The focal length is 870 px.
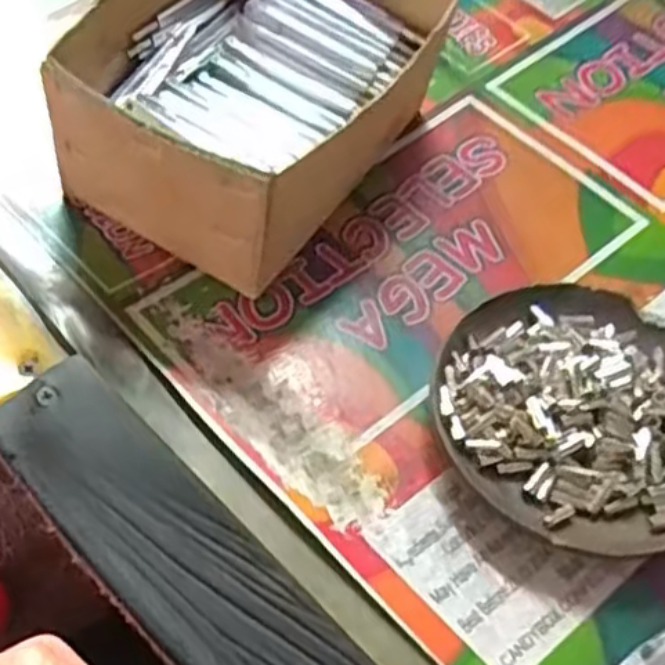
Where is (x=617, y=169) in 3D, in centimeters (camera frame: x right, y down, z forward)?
(13.0, -7.3, 45.8)

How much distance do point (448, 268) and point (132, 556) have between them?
193 millimetres

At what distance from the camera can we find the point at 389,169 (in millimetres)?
440

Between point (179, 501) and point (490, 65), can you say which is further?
point (490, 65)

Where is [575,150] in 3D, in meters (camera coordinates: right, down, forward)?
(0.113, -0.084, 0.465)

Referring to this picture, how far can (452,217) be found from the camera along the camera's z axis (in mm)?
426

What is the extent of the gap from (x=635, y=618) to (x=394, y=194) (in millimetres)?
210

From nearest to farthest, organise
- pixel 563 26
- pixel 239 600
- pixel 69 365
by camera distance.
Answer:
pixel 239 600 → pixel 69 365 → pixel 563 26

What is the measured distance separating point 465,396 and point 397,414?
0.029 m

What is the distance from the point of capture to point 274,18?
0.425 m

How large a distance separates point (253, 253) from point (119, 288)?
6.0 cm

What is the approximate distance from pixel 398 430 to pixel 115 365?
0.117 meters

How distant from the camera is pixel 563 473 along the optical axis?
339 millimetres

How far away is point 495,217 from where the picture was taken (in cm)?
43.0

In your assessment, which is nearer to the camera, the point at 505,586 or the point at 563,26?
the point at 505,586

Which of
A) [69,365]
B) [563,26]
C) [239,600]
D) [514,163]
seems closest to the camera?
[239,600]

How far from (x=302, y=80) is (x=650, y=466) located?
22.2cm

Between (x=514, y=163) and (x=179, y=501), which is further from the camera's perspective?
(x=514, y=163)

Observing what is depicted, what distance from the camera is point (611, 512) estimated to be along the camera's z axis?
33.7 centimetres

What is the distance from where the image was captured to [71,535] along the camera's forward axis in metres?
0.301

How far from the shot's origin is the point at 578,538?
1.071 ft

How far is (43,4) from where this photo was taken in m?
0.501

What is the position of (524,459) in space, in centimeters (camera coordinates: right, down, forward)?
(7.0, 4.9, 34.0)
